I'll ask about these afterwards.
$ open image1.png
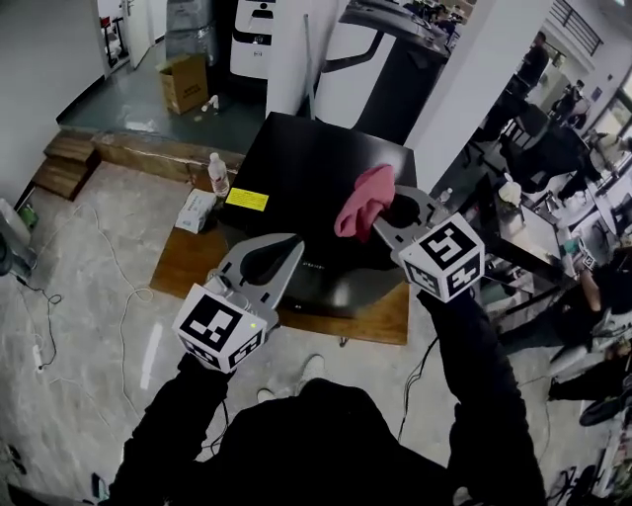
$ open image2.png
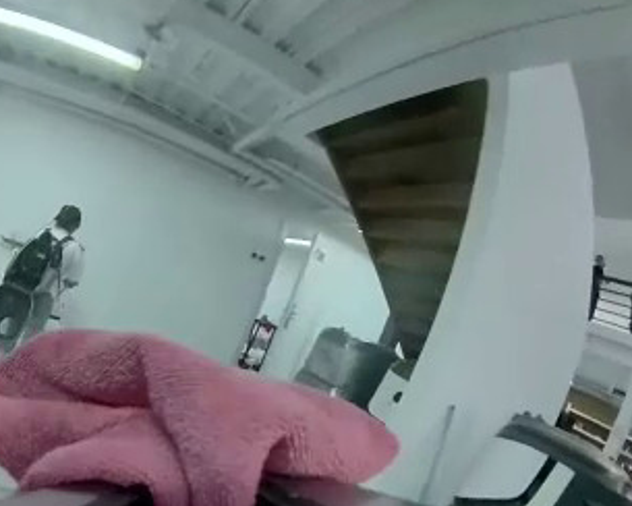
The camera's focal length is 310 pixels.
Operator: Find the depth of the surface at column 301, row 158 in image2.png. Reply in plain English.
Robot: Maybe 3.18 metres.
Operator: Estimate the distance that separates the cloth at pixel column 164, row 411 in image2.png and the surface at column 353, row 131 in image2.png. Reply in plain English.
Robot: It's about 2.48 metres.
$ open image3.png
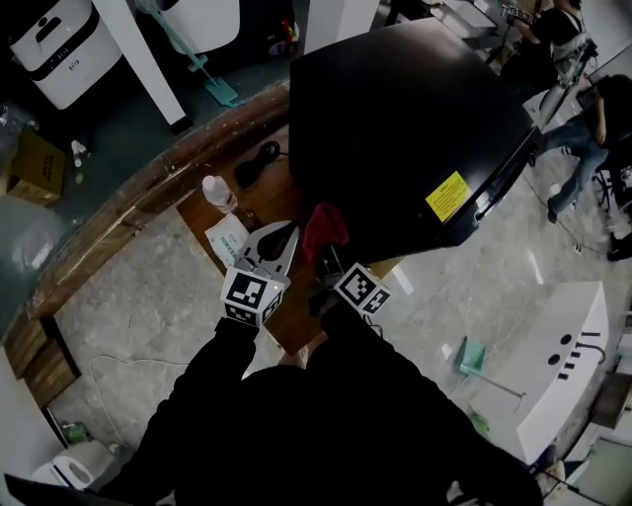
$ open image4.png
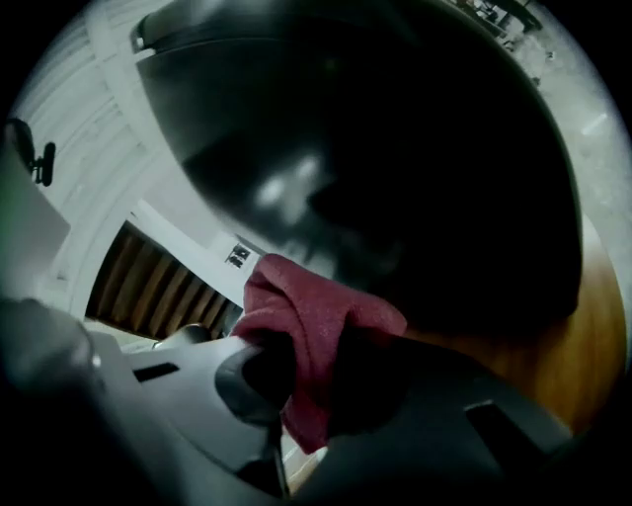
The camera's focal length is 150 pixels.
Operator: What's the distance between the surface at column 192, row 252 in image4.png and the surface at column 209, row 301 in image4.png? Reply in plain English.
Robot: Roughly 1.49 metres in a straight line.
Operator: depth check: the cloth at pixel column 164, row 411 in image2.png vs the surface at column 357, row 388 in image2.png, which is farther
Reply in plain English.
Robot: The farther one is the surface at column 357, row 388 in image2.png.
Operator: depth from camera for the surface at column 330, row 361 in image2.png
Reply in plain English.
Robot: Roughly 2.48 metres from the viewpoint.
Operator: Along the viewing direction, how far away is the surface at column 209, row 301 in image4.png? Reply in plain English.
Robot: Somewhere near 1.99 metres.
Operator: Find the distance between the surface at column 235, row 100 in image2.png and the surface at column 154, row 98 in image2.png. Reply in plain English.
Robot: Somewhere around 0.93 metres.
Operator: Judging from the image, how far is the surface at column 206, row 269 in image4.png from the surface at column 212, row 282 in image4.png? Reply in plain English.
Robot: 0.11 metres or so.
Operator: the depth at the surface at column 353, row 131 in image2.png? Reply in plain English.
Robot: 2.35 metres or so.
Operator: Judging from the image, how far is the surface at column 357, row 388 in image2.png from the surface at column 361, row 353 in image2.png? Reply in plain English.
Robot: Just about 0.28 metres.
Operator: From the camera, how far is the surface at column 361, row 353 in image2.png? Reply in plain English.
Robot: 2.43 metres.
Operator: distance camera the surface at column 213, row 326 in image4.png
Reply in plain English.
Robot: Roughly 2.17 metres.
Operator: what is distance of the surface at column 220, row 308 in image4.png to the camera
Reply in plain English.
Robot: 2.20 metres or so.
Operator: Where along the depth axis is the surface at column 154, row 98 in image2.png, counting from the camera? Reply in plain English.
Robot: About 2.78 metres from the camera.
